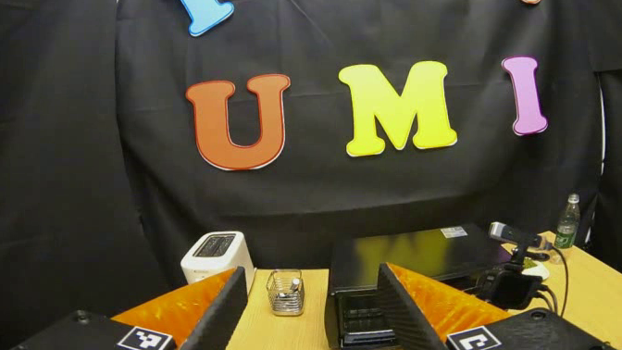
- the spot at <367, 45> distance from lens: 73.6 centimeters
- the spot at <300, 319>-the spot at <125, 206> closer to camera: the spot at <300, 319>
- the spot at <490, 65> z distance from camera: 72.5 centimeters
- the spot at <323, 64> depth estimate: 74.7 centimeters
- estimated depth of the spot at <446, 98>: 74.6 centimeters
